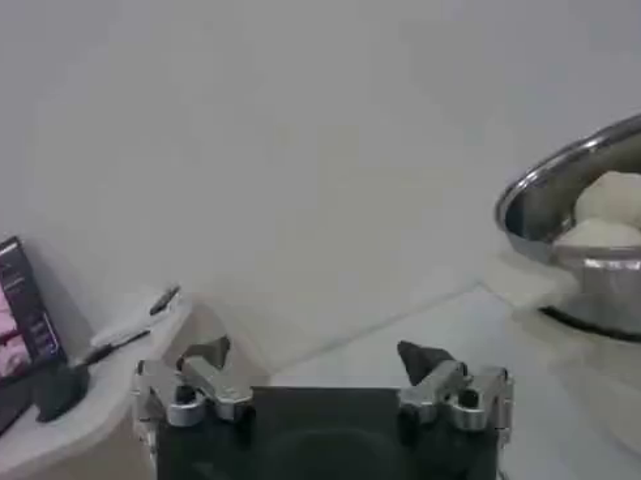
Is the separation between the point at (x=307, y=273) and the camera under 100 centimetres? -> Yep
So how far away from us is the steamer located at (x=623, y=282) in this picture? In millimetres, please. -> The depth is 284 millimetres.
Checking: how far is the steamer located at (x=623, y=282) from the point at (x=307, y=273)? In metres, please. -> Close to 0.528 metres.
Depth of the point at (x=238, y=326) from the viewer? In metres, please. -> 0.803 metres or so.
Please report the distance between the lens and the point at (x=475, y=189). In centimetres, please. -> The camera is 70.9 centimetres from the point at (x=475, y=189).
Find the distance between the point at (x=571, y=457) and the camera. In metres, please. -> It's about 0.413 metres away.
